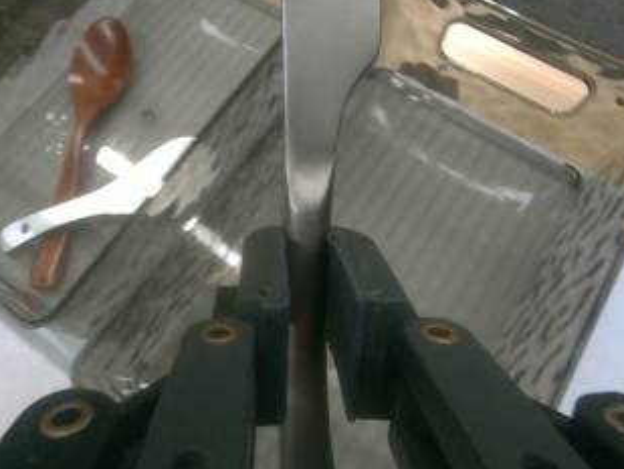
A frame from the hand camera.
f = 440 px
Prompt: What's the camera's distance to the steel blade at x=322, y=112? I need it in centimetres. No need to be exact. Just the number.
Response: 9

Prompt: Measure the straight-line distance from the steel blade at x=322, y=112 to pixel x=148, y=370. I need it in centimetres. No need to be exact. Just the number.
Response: 19

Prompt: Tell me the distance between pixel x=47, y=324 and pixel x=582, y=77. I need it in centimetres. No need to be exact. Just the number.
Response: 28

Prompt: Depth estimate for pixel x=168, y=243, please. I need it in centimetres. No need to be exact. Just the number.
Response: 22

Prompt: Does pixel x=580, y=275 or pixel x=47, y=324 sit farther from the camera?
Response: pixel x=580, y=275

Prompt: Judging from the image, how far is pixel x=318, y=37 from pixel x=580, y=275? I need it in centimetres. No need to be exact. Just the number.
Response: 18

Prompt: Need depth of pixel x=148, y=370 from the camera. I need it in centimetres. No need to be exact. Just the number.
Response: 23

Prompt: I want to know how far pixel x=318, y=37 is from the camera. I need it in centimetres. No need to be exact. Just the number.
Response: 9

